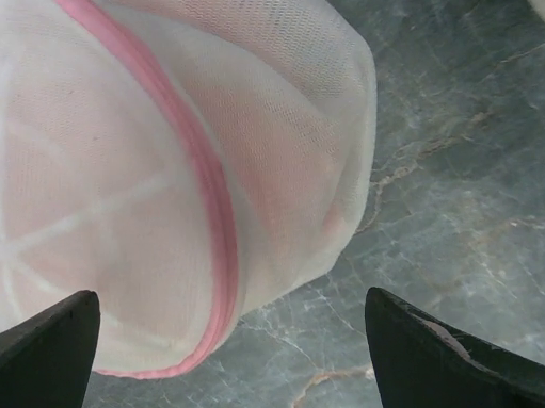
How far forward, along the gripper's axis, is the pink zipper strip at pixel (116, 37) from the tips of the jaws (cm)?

around 4.9 cm

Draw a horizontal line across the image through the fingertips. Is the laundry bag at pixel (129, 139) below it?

no

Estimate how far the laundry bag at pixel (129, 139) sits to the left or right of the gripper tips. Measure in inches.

1.1 in to the left

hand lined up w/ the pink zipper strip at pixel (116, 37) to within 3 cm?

no

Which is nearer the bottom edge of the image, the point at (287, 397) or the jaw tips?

the point at (287, 397)

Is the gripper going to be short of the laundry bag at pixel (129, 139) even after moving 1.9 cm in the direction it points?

yes

